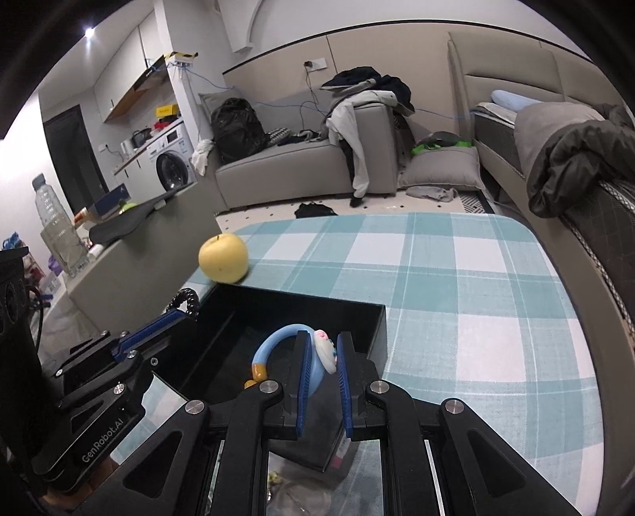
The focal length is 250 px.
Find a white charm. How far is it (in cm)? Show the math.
Location: (326, 349)
Edge pixels: (320, 329), (331, 374)
Size in the image = sqrt((331 - 320)^2 + (374 - 329)^2) = 46 px
Actual size ≈ 2.5 cm
Depth = focal length * actual size / size in the image = 250 * 2.5 / 46 = 13.6 cm
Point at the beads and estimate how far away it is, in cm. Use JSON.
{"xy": [187, 300], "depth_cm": 15.5}
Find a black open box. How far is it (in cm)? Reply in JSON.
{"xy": [318, 306], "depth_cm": 19.7}
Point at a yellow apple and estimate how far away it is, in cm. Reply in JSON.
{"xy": [223, 258], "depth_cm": 31.3}
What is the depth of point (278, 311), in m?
0.23
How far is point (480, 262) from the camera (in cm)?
27.1
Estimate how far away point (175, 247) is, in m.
0.41
